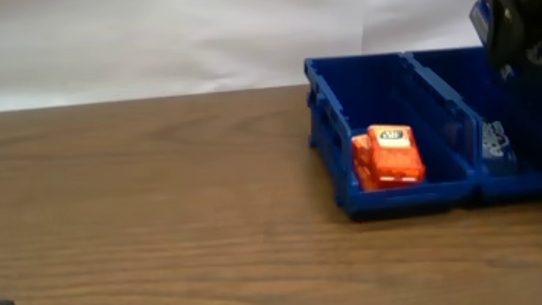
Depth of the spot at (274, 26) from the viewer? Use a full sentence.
The distance from the camera to the spot at (274, 26) is 586 mm.
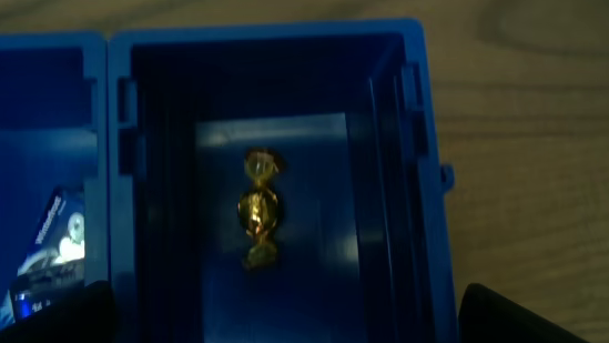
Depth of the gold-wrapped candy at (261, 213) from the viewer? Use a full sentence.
The distance from the camera to the gold-wrapped candy at (261, 213) is 172 mm.
